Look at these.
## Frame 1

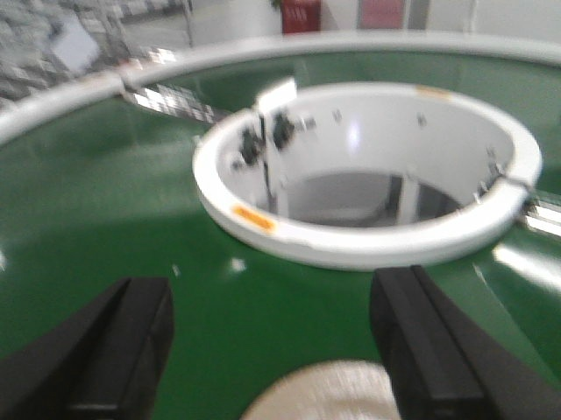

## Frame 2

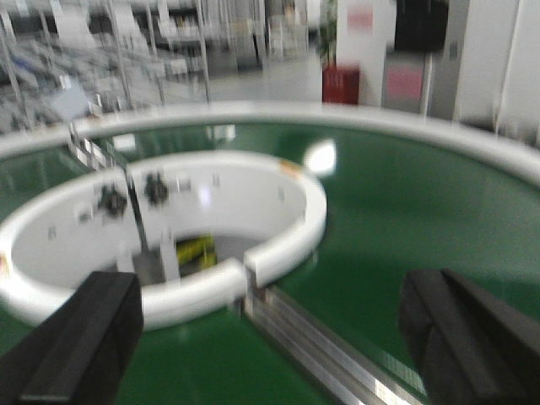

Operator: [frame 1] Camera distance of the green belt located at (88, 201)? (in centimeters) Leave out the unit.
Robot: 74.5
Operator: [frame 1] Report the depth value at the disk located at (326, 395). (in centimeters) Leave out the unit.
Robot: 38.8
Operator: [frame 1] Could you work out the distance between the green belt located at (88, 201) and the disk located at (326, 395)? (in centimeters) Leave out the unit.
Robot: 53.4
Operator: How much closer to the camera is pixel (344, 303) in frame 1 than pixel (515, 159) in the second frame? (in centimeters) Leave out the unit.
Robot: 47.7
